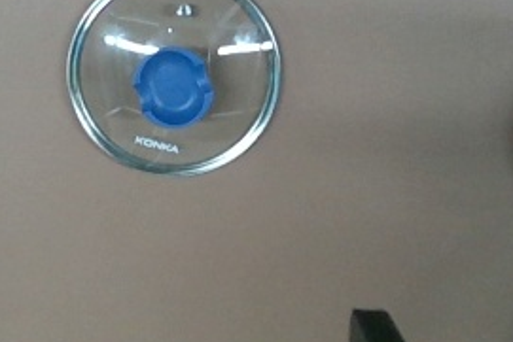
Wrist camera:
Before the grasp: does the blue knob at pixel (171, 84) fit within a 2 centimetres grip aperture? Reply YES or NO.
NO
